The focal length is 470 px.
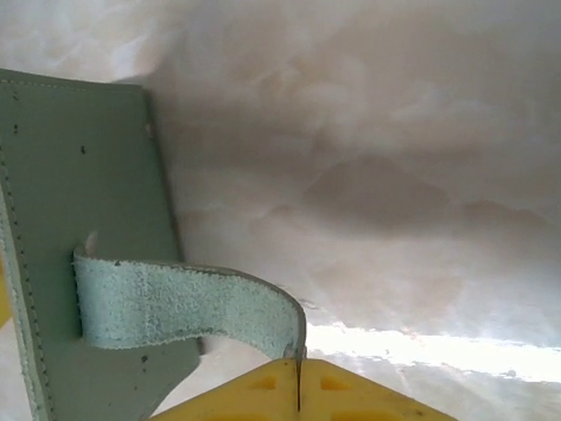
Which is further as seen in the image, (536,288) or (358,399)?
(536,288)

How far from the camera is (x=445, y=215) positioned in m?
0.122

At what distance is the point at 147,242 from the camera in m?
0.157

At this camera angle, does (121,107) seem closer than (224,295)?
No

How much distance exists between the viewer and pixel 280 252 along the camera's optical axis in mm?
153

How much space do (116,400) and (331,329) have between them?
2.63 inches

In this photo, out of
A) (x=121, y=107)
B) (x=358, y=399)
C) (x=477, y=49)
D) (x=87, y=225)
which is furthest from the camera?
(x=121, y=107)

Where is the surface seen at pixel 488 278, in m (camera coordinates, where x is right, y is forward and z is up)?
(0.054, 0.119, -0.018)

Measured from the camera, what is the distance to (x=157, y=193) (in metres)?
0.167

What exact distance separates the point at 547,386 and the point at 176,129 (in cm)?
13.8

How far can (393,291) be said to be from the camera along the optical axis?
0.134 metres

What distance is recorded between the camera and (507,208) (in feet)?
0.371

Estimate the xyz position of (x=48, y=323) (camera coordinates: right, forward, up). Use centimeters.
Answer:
(-5.7, 11.5, -2.7)

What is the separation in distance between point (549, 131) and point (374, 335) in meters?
0.075

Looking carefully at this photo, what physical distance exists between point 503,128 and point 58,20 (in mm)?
171

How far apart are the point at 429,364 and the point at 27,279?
0.355 ft

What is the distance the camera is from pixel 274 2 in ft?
0.445

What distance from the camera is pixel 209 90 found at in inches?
6.09

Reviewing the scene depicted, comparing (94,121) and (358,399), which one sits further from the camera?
(94,121)

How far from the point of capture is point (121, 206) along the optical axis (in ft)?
0.478

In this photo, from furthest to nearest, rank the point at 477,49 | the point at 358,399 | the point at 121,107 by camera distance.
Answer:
1. the point at 121,107
2. the point at 477,49
3. the point at 358,399

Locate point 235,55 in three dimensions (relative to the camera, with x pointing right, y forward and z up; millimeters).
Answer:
(-14, 146, 49)

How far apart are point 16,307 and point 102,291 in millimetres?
19
